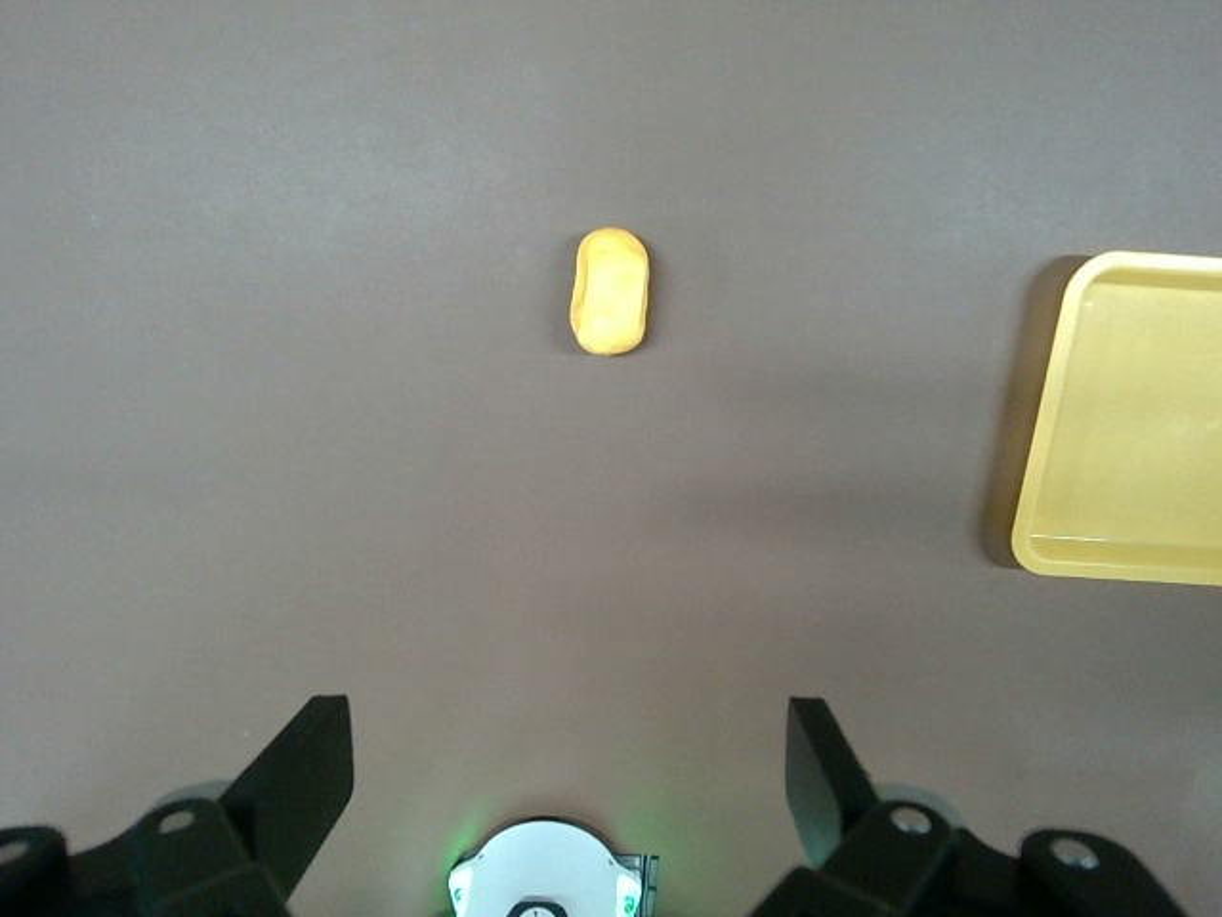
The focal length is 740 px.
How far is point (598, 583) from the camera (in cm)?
64.2
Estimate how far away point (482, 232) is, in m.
0.570
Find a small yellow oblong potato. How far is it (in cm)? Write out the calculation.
Position in the image: (613, 258)
Endpoints: (606, 354), (613, 228)
Size in pixels = √((613 − 606)² + (354 − 228)²) = 126 px
Physical size ≈ 9.1 cm
Distance = focal length × physical size / size in pixels = 740 × 9.1 / 126 = 53.4 cm
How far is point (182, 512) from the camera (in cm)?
63.0
